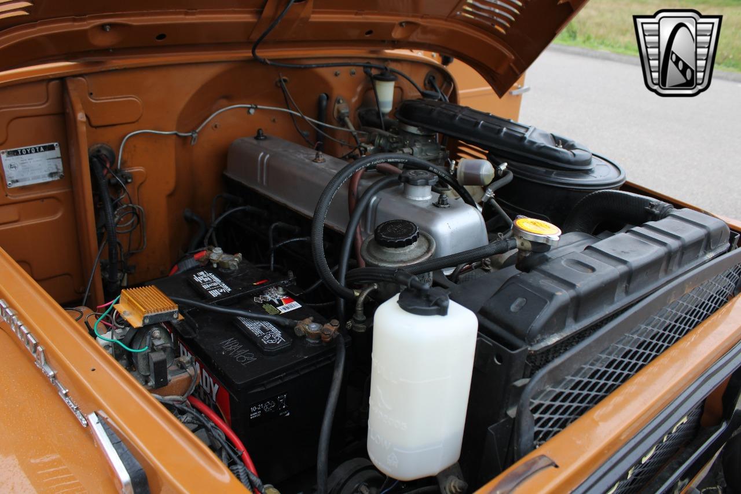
Point (68, 380): more than 2 metres from the lens or not?
A. No
B. Yes
Answer:
A
How far from the camera would you say the black air cleaner housing is?
A. 3.71 metres
B. 0.84 metres
C. 1.76 metres
Answer:
C
Distance from camera: which is greater, point (175, 3) or point (586, 294)?
A. point (175, 3)
B. point (586, 294)
Answer:
A
the depth at the car battery?
A. 1.98 metres
B. 1.34 metres
Answer:
B
What's the depth to the black rubber hose near (433, 263)?
A. 0.61 metres
B. 1.33 metres
Answer:
B
What depth would a depth sensor at the camera report for point (316, 363)?
A. 2.08 metres
B. 1.38 metres
Answer:
B
What's the distance between the black rubber hose near (433, 263) and the air cleaner lid near (497, 135)?
A. 0.28 metres
B. 0.53 metres
Answer:
B
Looking at this photo, what's the depth of the air cleaner lid near (497, 135)?
A. 0.58 metres
B. 3.14 metres
C. 1.02 metres
D. 1.79 metres
Answer:
D
